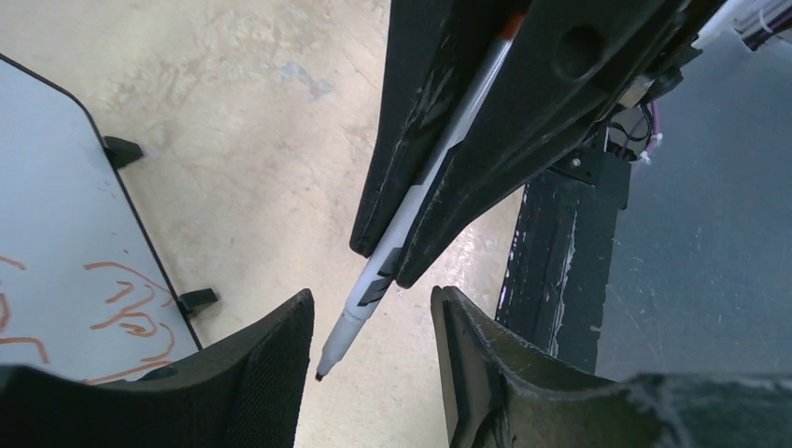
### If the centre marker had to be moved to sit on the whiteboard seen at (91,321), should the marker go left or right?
Left

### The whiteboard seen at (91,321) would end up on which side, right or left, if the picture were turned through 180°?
Right

